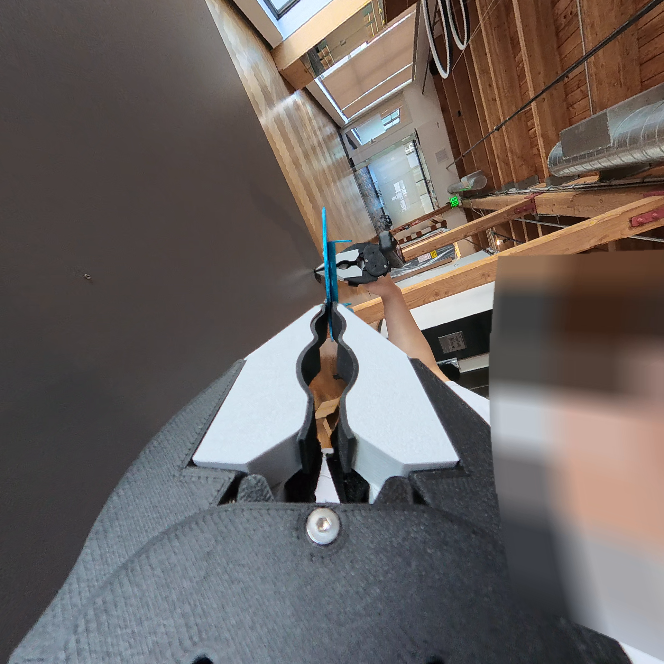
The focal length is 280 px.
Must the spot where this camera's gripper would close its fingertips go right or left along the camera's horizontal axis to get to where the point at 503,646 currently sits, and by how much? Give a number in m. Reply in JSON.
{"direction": "right", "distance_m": 0.024}

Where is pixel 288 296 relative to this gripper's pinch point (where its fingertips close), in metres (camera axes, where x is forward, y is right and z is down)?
(0.329, -0.074, -0.046)

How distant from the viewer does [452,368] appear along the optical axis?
3728mm

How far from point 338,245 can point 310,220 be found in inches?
33.50

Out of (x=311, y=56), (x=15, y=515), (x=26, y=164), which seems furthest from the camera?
(x=311, y=56)

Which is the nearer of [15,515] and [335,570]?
[335,570]

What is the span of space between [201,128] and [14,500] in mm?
453

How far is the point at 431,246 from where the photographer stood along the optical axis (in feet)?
14.29

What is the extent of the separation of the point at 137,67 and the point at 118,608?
0.48m

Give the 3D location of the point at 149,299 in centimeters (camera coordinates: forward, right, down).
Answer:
(24.7, -16.1, -2.9)

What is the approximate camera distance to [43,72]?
222 mm

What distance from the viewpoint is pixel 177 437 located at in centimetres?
7.1

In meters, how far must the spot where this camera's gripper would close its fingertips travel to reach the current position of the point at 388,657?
0.13

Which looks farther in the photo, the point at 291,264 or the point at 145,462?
the point at 291,264

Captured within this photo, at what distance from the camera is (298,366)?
9.3 cm

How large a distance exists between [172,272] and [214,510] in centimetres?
27.9

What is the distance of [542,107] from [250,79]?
12.346ft

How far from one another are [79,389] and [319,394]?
5.348 ft

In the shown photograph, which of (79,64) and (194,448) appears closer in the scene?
(194,448)

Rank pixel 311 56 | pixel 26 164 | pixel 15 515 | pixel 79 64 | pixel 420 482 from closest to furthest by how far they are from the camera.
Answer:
pixel 420 482 < pixel 15 515 < pixel 26 164 < pixel 79 64 < pixel 311 56

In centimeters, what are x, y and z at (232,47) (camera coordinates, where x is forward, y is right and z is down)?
(338.2, -121.1, -345.3)

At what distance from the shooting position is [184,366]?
0.26m

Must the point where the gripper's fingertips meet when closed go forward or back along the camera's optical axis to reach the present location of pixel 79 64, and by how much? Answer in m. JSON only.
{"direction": "forward", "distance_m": 0.100}

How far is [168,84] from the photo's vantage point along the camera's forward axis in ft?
1.18

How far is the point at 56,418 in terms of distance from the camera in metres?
0.17

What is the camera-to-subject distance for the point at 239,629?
4.0 centimetres

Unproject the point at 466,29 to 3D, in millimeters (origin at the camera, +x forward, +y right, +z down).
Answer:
(2894, 1392, -3141)
